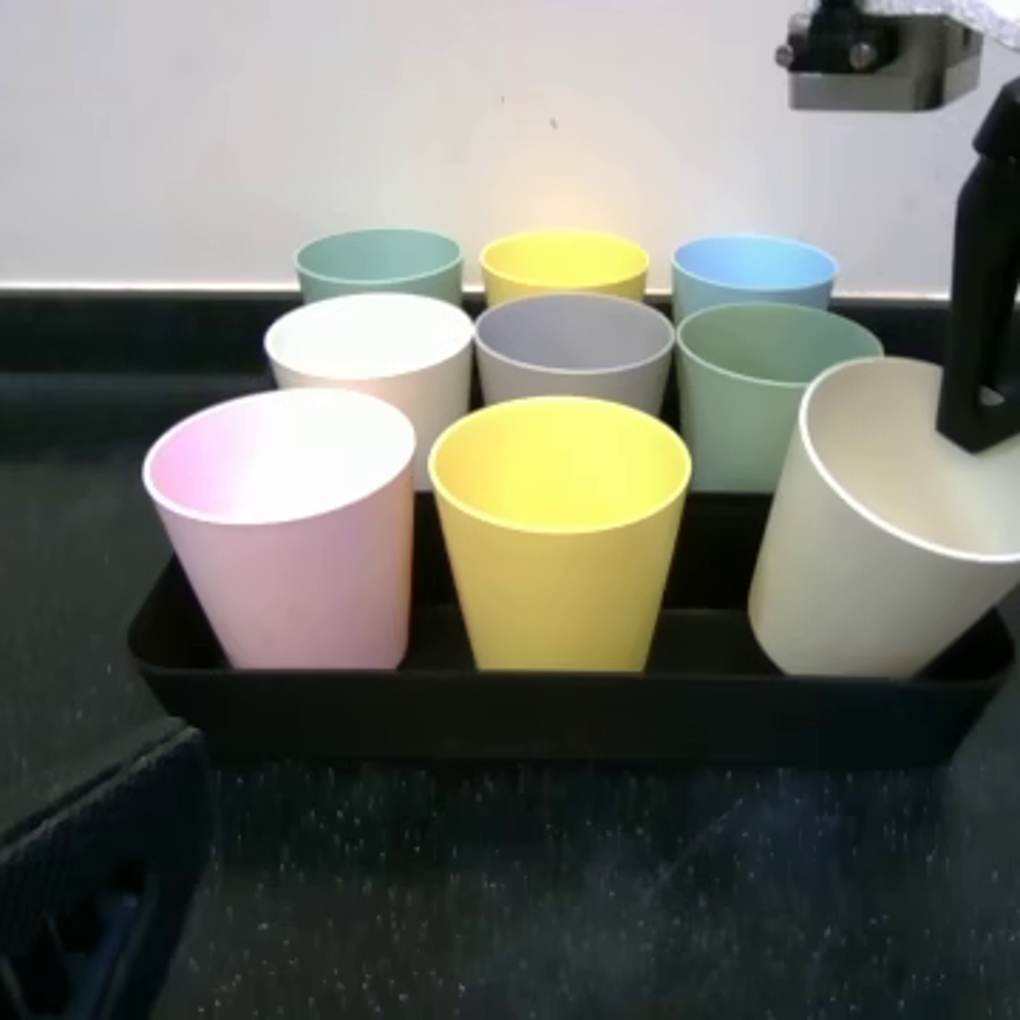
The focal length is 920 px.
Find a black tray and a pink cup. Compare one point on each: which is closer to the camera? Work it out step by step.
Black tray: pixel (565, 718), depth ≈ 26.9 cm
Pink cup: pixel (284, 531), depth ≈ 24.0 cm
Compare the depths: 24.0 < 26.9
Closer to the camera: pink cup
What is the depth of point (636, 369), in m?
0.327
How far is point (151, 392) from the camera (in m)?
0.472
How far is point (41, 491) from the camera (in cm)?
39.9
